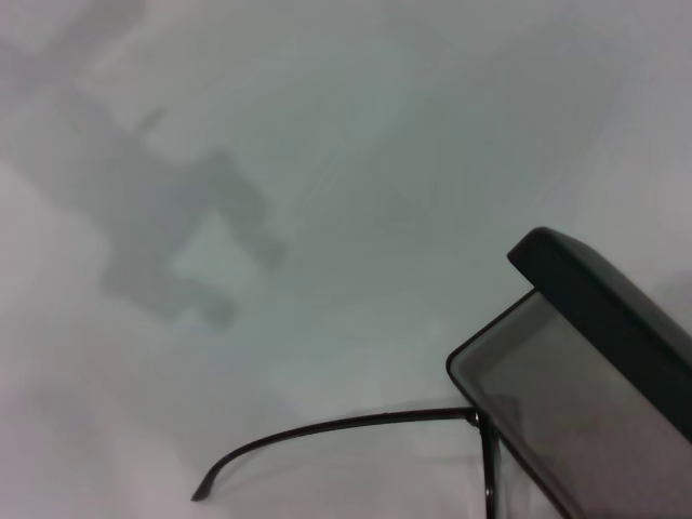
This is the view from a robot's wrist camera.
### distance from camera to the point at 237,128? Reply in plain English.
About 37.0 centimeters from the camera.

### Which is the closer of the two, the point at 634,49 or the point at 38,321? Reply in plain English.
It's the point at 634,49.

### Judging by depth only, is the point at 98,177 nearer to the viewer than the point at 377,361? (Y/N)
N

